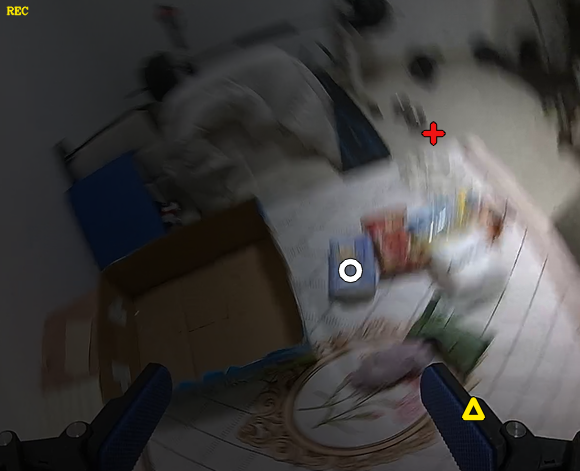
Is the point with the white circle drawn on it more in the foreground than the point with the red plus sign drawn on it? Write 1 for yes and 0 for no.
1
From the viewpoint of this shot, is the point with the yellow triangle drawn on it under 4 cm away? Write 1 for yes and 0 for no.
0
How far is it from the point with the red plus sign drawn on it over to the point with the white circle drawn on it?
About 154.8 cm.
